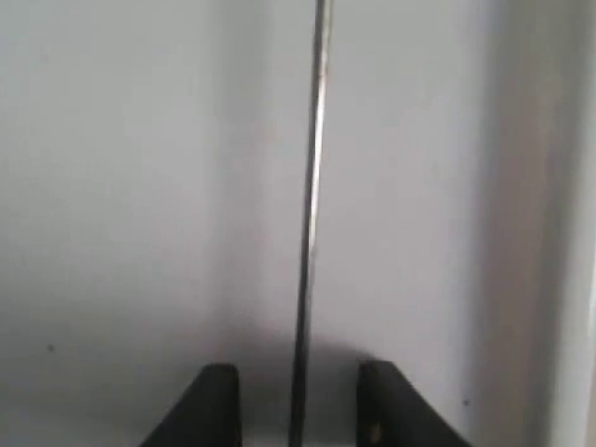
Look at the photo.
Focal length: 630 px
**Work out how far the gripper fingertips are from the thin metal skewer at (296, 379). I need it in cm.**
about 0.6 cm

